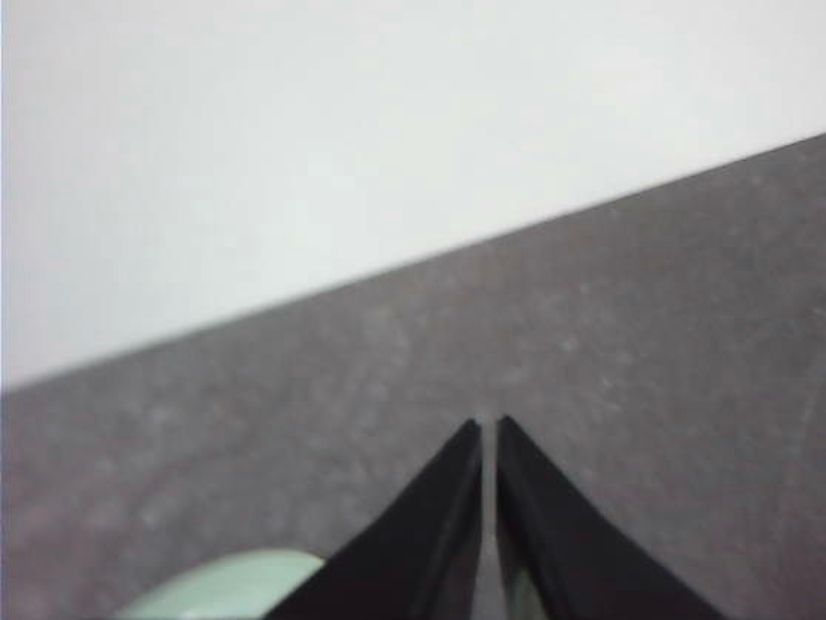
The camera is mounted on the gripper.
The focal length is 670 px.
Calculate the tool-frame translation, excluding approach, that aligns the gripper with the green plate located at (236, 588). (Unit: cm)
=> left: 13.3 cm, down: 20.9 cm
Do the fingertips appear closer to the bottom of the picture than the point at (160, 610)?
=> no
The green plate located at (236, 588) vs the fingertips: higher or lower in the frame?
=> lower
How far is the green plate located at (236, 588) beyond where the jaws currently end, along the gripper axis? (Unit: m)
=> 0.169 m
